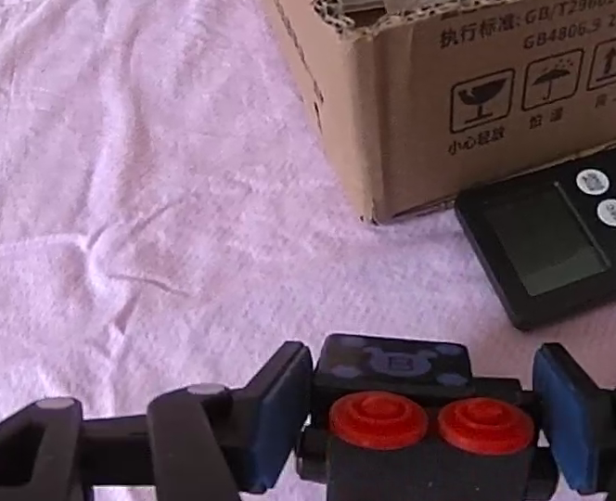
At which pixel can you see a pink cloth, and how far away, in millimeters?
(80, 147), 261 millimeters

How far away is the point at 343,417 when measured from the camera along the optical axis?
127 millimetres

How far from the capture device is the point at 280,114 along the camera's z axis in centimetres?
25.9

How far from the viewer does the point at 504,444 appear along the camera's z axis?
118 mm

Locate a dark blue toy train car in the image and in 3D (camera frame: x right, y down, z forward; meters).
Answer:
(422, 461), at (0.020, 0.039, 0.123)

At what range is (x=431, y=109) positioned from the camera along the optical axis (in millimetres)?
184

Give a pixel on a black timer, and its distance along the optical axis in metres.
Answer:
(575, 235), 0.200 metres

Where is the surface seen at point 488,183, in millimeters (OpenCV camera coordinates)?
(58, -22, 217)

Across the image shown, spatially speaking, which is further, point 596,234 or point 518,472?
point 596,234

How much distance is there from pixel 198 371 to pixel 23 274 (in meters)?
0.076

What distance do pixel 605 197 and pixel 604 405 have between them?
0.405ft

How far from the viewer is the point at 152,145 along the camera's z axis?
25.6 centimetres

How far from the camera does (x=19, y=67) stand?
0.299m

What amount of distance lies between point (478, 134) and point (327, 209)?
0.057m

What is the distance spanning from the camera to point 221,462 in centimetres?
8.6

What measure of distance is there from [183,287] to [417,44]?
10.4 cm

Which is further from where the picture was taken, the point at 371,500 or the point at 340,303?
the point at 340,303

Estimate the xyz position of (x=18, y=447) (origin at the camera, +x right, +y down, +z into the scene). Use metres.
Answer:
(-0.042, 0.028, 0.090)

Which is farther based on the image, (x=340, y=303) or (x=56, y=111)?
(x=56, y=111)

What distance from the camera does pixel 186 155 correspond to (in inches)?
9.87
